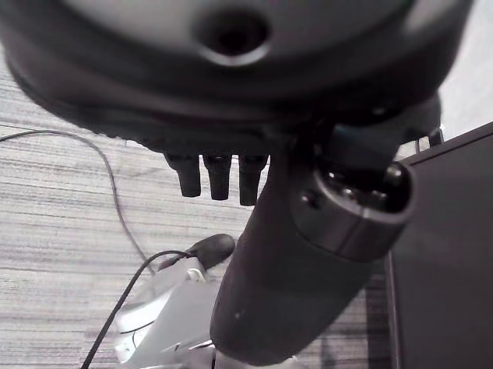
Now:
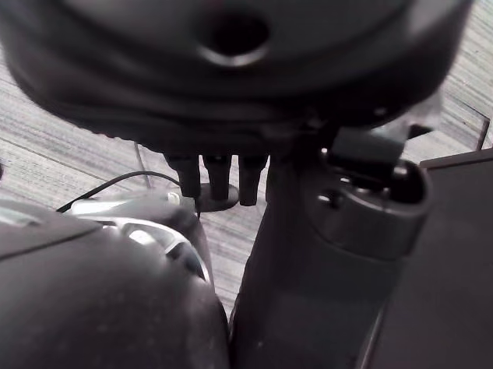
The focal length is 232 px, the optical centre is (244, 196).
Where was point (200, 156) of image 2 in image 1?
on the gripper
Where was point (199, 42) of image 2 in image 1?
on the gripper
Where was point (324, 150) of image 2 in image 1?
on the gripper
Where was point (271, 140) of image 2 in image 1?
on the gripper
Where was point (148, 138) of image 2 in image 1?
on the gripper
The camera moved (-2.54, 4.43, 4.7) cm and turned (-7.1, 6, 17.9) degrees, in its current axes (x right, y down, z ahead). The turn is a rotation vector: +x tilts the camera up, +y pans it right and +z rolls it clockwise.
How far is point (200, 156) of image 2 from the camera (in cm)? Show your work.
Same point in image 1: it moves with the camera, so can't triangulate
Depth by eye ≈ 6.4 cm
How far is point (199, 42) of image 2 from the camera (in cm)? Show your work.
Same point in image 1: it moves with the camera, so can't triangulate
Depth by eye ≈ 4.0 cm
